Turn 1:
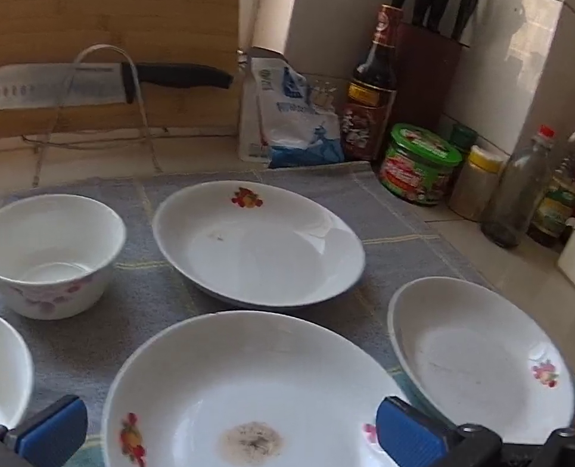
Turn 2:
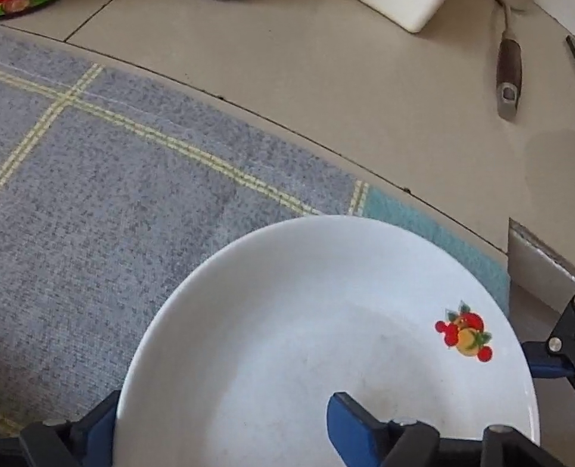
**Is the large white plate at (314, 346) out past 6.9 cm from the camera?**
Yes.

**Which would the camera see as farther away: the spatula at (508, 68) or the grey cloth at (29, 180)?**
The spatula.

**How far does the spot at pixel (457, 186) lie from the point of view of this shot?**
26.8 cm.

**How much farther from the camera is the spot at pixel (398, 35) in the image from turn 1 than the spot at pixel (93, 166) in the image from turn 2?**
40.6 cm.

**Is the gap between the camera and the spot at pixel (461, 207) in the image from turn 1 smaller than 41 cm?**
No.

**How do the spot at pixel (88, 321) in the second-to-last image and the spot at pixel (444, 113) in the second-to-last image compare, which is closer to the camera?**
The spot at pixel (88, 321) in the second-to-last image.

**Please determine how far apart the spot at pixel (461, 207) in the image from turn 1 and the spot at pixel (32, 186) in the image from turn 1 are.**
55.2 cm.

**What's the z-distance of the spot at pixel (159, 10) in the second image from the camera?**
25.8 cm.

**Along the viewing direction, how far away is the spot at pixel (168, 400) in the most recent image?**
13.3 cm.

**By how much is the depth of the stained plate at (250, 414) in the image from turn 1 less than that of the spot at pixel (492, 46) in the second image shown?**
14.6 cm.

